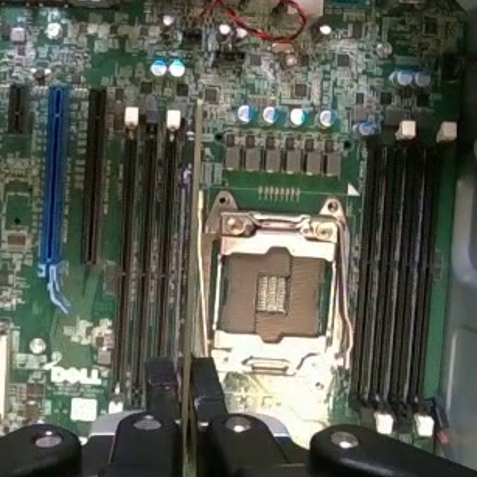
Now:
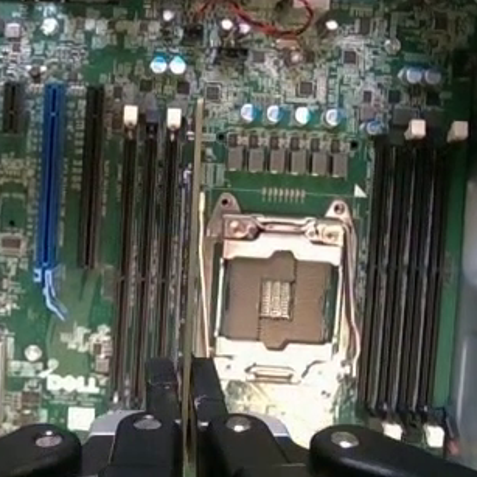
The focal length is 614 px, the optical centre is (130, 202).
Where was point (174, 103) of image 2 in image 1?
[174, 104]
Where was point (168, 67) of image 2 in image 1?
[168, 70]
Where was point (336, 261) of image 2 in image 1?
[330, 257]
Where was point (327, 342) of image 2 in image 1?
[321, 335]
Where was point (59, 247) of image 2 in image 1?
[63, 244]
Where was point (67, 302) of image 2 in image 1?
[70, 296]
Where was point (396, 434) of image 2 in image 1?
[388, 424]
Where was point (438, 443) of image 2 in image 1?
[428, 432]
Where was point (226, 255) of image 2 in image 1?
[223, 251]
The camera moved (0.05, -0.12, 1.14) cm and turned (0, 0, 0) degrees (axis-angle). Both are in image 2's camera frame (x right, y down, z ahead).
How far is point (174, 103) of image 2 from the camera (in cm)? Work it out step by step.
Match in image 1: (174, 104)
Lens distortion: small
With the camera's turn undone = (174, 104) rotated by (0, 0, 0) degrees = (174, 104)
Disparity in y = 104 - 103 = 1 px, too small to triangulate
Depth: about 30.5 cm
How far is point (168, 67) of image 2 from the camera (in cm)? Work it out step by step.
Match in image 1: (168, 70)
Lens distortion: small
With the camera's turn undone = (168, 70) rotated by (0, 0, 0) degrees = (168, 70)
Disparity in y = 70 - 67 = 3 px, too small to triangulate
Depth: about 30.4 cm
